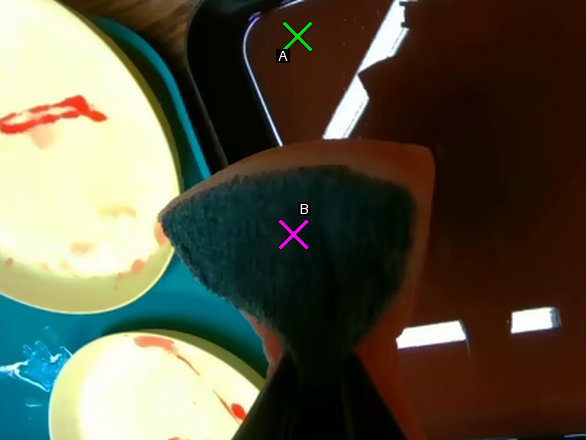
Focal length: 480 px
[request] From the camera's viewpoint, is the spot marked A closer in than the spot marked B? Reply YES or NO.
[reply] NO
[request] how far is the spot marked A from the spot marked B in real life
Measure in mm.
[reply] 146mm
